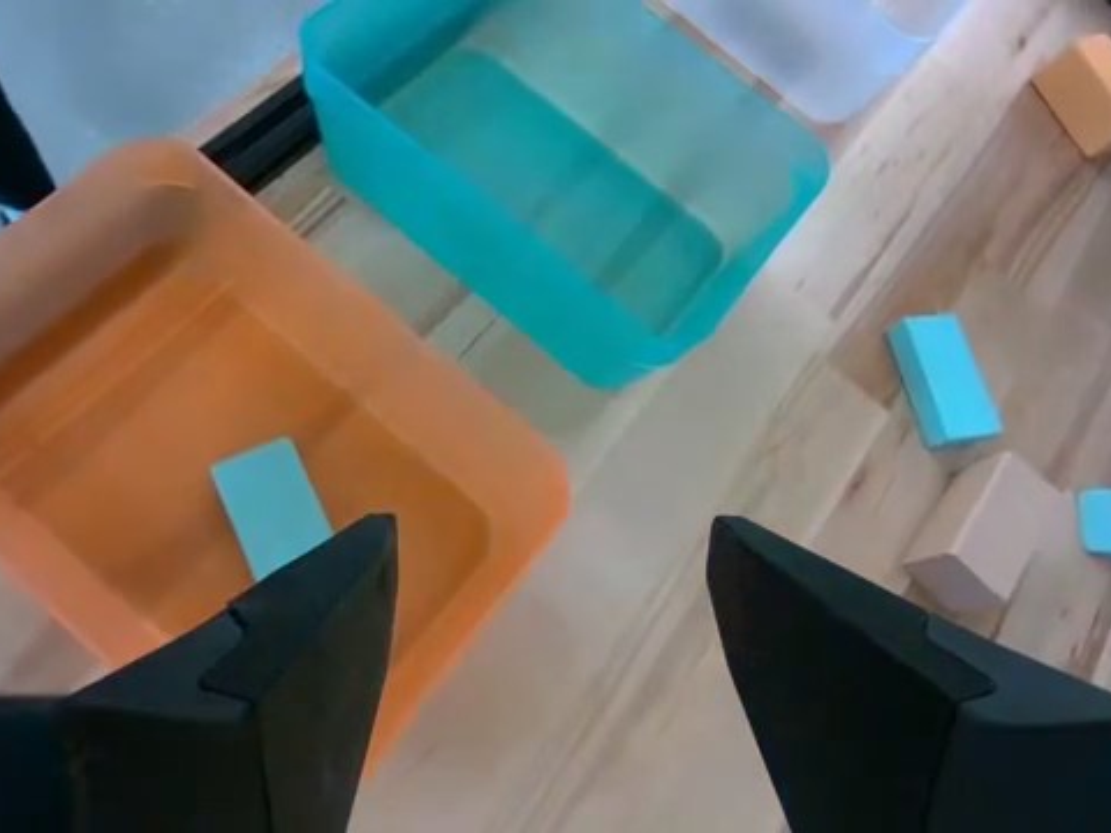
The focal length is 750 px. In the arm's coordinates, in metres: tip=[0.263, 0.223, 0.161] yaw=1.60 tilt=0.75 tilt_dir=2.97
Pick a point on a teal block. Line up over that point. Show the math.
Teal block: pixel (267, 510)
Where the gripper would land: (462, 638)
Error right in the image ≈ -0.064 m
Error up in the image ≈ 0.045 m
Image right, in the arm's axes = (cos(yaw), sin(yaw)) = (cos(1.60), sin(1.60)) = (-0.029, 1.000)
Image up, in the arm's axes = (-sin(yaw), cos(yaw)) = (-1.000, -0.029)
Move = error right × image right + error up × image up = -0.064 × (-0.029, 1.000) + 0.045 × (-1.000, -0.029) = (-0.043, -0.065) m
New position = tip + move = (0.263, 0.223) + (-0.043, -0.065) = (0.220, 0.158) m
Length of the move = √((-0.043)² + (-0.065)²) = 0.078 m
Lined up already (within 0.02 m)? 0.078 ≥ 0.02, so no
